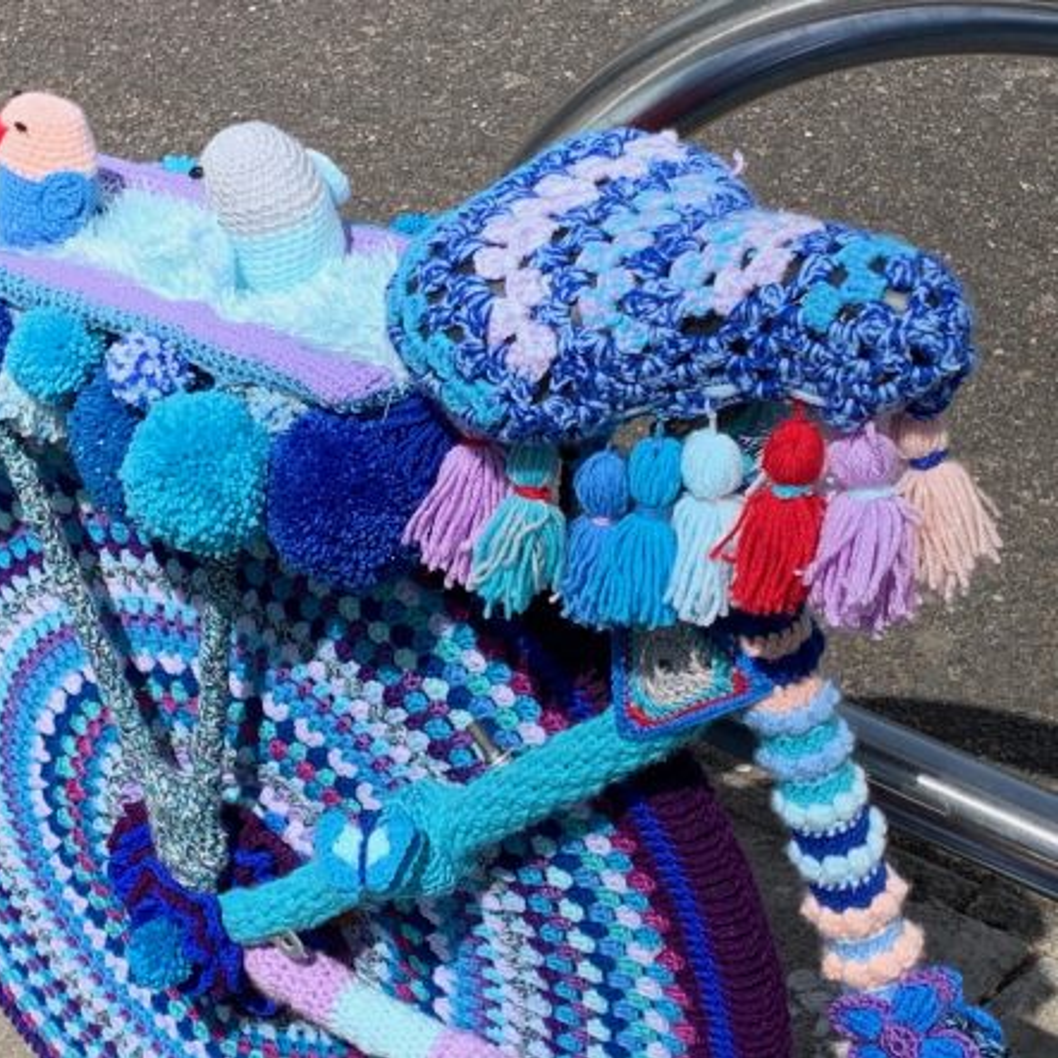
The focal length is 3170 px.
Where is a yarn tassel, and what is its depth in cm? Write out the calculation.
Position in the image: (865, 538)
Endpoints: (863, 629), (870, 423)
Size in the image = sqrt((870 - 863)^2 + (629 - 423)^2) = 206 px
Actual size ≈ 9.7 cm
Depth = focal length * actual size / size in the image = 3170 * 9.7 / 206 = 149.3 cm
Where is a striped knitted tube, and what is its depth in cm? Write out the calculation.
Position in the image: (832, 817)
Endpoints: (774, 631), (880, 985)
Size in the image = sqrt((880 - 774)^2 + (985 - 631)^2) = 370 px
Actual size ≈ 19.3 cm
Depth = focal length * actual size / size in the image = 3170 * 19.3 / 370 = 165.4 cm
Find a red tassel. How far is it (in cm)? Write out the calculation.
Position in the image: (779, 521)
Endpoints: (758, 612), (803, 414)
Size in the image = sqrt((803 - 758)^2 + (612 - 414)^2) = 203 px
Actual size ≈ 9.8 cm
Depth = focal length * actual size / size in the image = 3170 * 9.8 / 203 = 153.0 cm
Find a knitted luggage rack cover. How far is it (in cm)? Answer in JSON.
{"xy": [177, 285], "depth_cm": 170.6}
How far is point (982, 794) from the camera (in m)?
1.974
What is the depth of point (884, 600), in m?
1.518
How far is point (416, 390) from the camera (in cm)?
162.0
